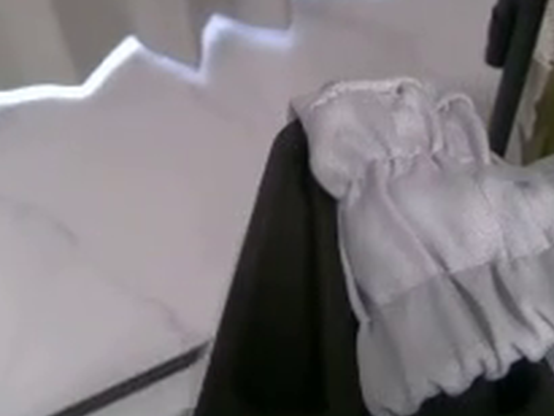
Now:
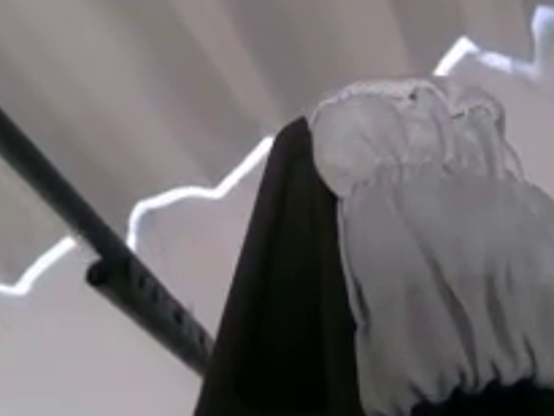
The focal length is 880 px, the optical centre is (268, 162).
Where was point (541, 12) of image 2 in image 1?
[215, 21]
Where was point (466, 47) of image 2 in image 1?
[133, 47]
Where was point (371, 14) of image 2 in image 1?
out of view
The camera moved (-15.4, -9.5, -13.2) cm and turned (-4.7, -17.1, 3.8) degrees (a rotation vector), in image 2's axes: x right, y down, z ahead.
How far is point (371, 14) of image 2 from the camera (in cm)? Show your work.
In image 1: out of view, so can't triangulate
Depth by eye: about 144.5 cm
